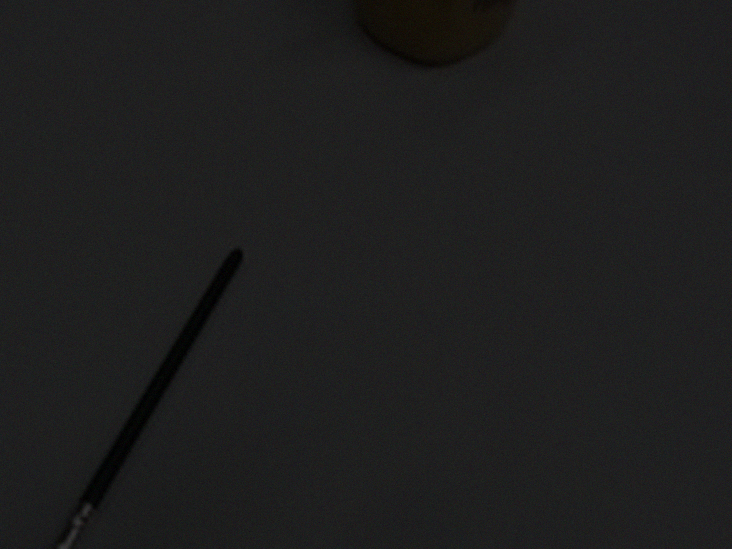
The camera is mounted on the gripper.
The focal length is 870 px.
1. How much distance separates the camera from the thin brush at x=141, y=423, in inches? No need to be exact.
Approximately 10 inches.
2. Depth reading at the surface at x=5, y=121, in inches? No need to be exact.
Close to 14 inches.
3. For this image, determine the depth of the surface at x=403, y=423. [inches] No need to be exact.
11 inches.
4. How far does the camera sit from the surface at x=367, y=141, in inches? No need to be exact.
It's roughly 15 inches from the lens.
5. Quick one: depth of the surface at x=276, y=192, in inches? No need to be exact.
Estimated at 14 inches.
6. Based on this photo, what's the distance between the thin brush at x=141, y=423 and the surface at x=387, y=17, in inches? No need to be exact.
Best guess: 9 inches.
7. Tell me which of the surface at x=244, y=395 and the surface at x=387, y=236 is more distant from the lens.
The surface at x=387, y=236 sits farther back.
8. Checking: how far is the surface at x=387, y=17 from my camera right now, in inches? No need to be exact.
It's roughly 16 inches from the lens.
